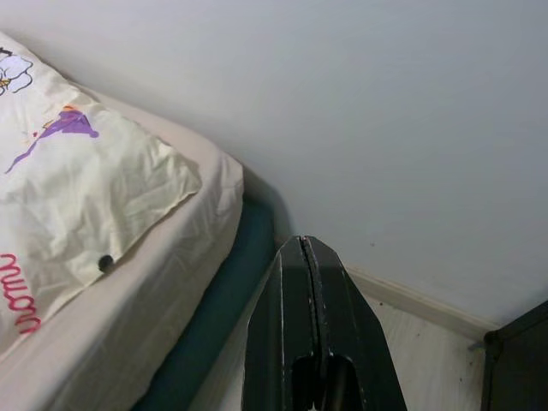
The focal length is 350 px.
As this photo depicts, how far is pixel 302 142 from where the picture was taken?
576 mm

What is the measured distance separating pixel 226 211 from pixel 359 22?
338 mm

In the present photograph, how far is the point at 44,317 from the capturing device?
0.423m

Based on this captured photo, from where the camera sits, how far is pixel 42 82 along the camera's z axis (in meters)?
0.590

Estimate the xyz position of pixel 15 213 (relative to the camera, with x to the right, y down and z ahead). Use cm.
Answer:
(-31.2, 1.1, 42.9)

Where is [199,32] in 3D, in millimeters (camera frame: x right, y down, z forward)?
(-107, -243, 504)

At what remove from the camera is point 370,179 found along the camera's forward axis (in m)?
0.566

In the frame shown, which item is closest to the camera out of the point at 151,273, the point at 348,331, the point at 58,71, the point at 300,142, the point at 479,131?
the point at 348,331

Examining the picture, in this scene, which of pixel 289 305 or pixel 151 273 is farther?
pixel 151 273

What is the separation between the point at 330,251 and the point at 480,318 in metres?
0.787

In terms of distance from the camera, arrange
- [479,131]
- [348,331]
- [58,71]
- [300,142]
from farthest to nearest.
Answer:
[58,71] > [300,142] > [479,131] > [348,331]

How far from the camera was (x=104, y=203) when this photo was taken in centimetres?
46.4

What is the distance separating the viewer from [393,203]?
1.910 ft

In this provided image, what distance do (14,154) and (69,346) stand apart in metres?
0.278

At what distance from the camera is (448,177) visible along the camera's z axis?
1.621 feet

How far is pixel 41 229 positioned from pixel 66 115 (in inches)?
7.53

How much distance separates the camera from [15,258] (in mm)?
413

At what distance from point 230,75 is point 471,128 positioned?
33.9 cm

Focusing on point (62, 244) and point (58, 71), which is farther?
point (58, 71)

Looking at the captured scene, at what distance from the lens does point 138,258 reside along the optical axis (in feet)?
1.575

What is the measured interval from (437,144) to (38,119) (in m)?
0.579

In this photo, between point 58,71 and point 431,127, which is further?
point 58,71

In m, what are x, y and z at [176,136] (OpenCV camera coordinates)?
(-0.166, -0.114, 0.603)
